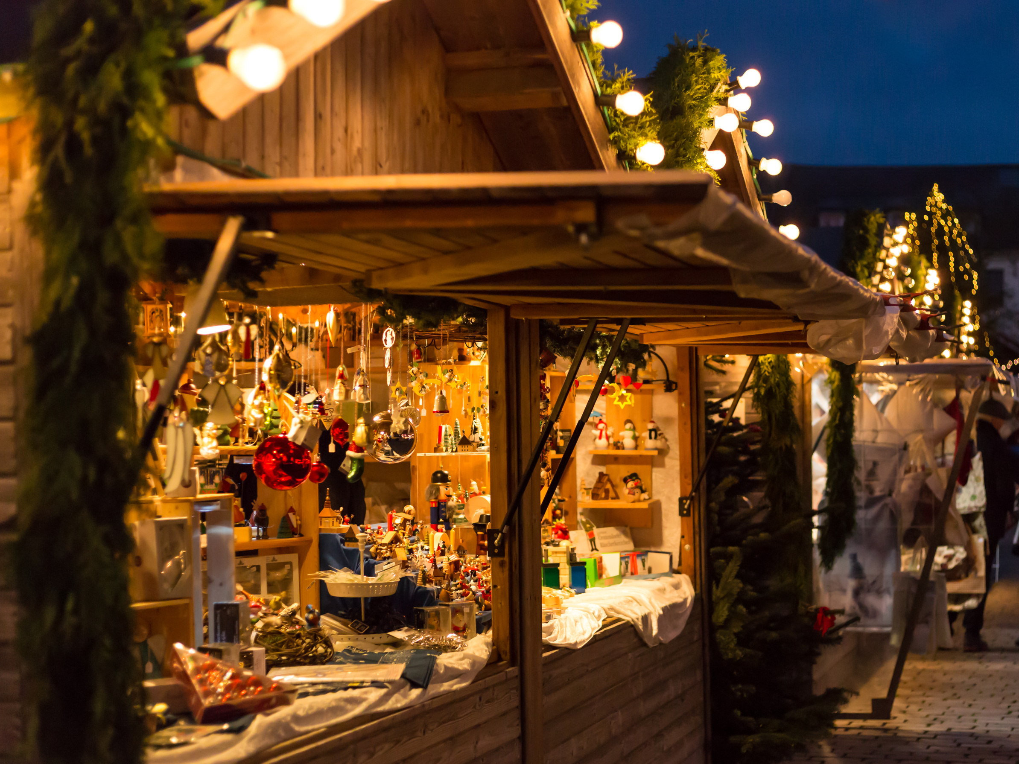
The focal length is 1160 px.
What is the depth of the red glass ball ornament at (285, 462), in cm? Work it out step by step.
Edge pixels: (253, 462), (311, 462)
Physical size ~ 23.0 cm
Apparent size = 311 - 253 = 58 px
Depth = focal length * physical size / apparent size = 1160 * 23.0 / 58 = 460.0 cm
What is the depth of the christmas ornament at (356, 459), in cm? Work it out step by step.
Edge pixels: (352, 441), (352, 483)
Physical size ~ 18.3 cm
Apparent size = 483 - 441 = 42 px
Depth = focal length * physical size / apparent size = 1160 * 18.3 / 42 = 505.4 cm
